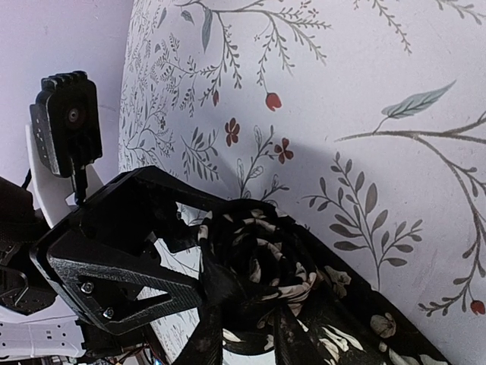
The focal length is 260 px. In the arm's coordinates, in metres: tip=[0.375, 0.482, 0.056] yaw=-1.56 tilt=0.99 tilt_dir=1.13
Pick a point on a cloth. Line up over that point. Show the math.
Cloth: pixel (335, 112)
Going straight down, the gripper lands at: (247, 313)
Offset right in the image ≈ 0.013 m
Offset up in the image ≈ 0.078 m
Image right, in the arm's axes = (cos(yaw), sin(yaw)) = (cos(-1.56), sin(-1.56)) = (0.011, -1.000)
Image up, in the arm's axes = (-sin(yaw), cos(yaw)) = (1.000, 0.011)
Move = offset right · image right + offset up · image up = 0.013 · (0.011, -1.000) + 0.078 · (1.000, 0.011) = (0.078, -0.012) m
New position = tip + move = (0.375, 0.482) + (0.078, -0.012) = (0.453, 0.470) m
Length of the move = √(0.078² + (-0.012)²) = 0.079 m
Lined up already (within 0.02 m)? 0.079 ≥ 0.02, so no
